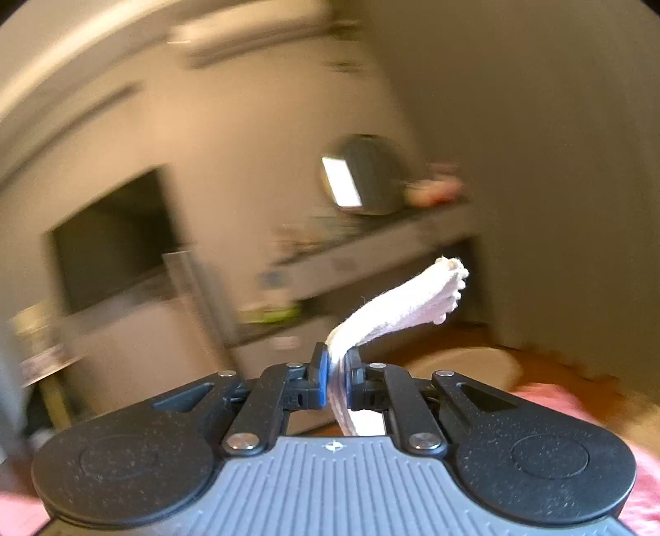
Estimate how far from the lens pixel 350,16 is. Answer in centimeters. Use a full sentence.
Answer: In this image, the depth of pixel 350,16 is roughly 137.5 cm.
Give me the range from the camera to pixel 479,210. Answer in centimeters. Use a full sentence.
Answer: Along the camera's viewing axis, pixel 479,210 is 120.2 cm out.
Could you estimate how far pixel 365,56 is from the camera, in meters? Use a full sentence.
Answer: Looking through the camera, pixel 365,56 is about 1.522 m away.
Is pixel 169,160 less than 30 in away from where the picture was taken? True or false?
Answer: False
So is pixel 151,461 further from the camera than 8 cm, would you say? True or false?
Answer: False
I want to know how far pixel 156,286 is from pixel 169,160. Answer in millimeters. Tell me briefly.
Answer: Straight-line distance, pixel 156,286 to pixel 169,160: 692 mm.
